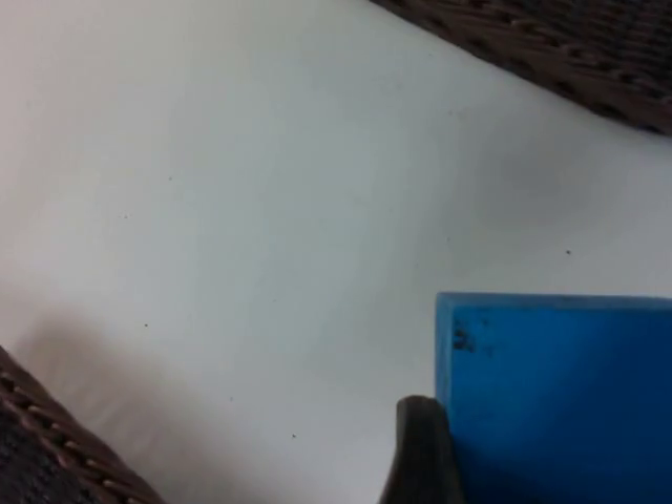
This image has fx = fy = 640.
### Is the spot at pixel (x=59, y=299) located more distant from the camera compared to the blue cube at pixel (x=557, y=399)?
Yes.

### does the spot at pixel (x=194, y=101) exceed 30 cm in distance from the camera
Yes.

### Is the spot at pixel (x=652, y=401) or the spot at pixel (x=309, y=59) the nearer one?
The spot at pixel (x=652, y=401).

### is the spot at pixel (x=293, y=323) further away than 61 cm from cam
No.

